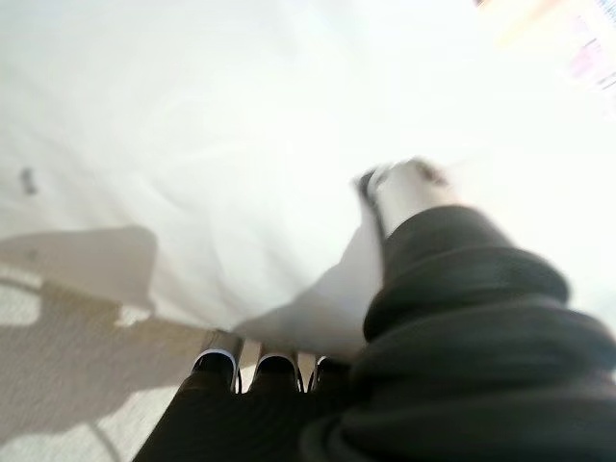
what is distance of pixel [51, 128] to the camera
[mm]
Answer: About 120 mm
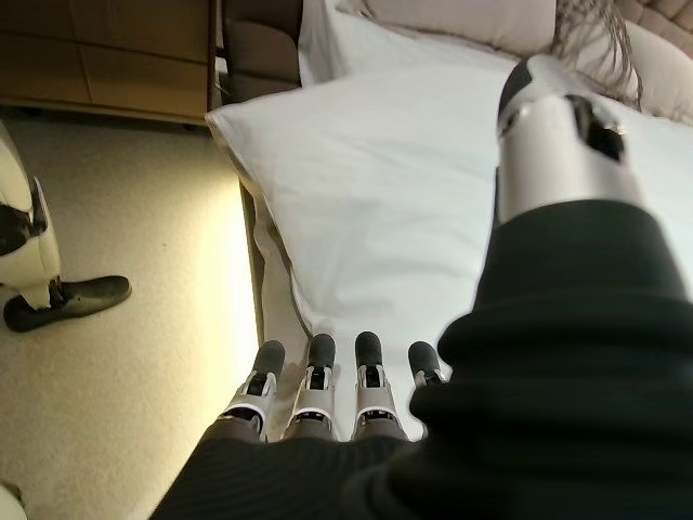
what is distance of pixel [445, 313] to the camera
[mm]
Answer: About 311 mm
